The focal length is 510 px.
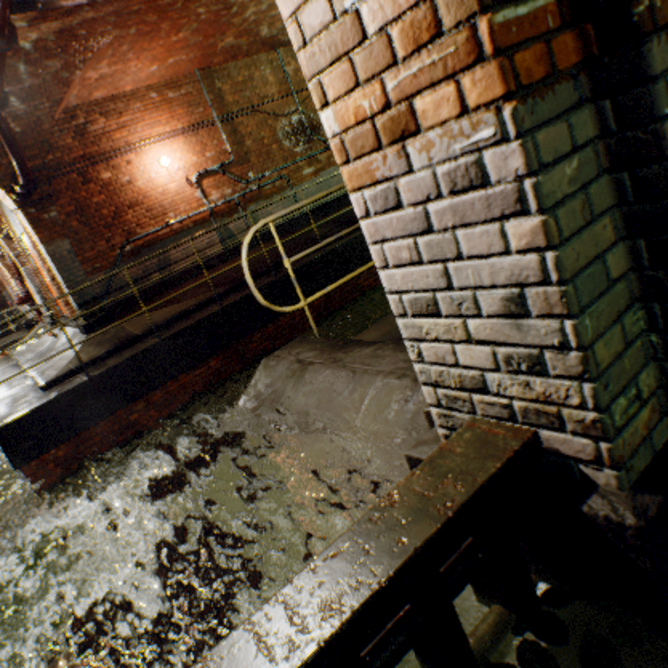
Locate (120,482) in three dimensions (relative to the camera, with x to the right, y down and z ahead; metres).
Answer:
(-3.45, 2.40, 8.04)

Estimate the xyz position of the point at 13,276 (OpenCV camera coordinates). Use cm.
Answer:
(-1051, -189, 1582)

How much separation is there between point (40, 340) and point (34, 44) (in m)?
9.30

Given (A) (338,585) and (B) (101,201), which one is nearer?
(A) (338,585)

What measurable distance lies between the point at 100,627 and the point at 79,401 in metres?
5.31

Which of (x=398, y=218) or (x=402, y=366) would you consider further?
(x=402, y=366)

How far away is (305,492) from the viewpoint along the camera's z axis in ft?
9.21

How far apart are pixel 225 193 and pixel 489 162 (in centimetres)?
1078

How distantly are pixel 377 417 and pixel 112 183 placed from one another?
9119 mm

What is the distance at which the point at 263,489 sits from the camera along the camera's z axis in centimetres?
302

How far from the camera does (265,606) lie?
1352mm

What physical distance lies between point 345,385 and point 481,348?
1.69 meters

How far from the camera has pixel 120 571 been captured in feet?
26.5

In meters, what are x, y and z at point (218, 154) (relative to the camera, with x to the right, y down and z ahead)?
(-2.61, -4.03, 11.20)

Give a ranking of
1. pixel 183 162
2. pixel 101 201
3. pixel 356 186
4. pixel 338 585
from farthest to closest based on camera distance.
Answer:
pixel 183 162 → pixel 101 201 → pixel 356 186 → pixel 338 585

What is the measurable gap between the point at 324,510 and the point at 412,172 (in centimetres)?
178

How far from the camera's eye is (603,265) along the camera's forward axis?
142 cm

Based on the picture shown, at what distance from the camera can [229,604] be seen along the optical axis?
2479 millimetres

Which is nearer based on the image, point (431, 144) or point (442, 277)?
point (431, 144)

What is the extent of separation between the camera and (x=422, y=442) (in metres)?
2.08

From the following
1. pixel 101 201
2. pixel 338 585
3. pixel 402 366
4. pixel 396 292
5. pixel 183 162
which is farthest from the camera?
pixel 183 162

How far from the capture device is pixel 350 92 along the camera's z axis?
1519 mm

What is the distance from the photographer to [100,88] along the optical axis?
369 inches
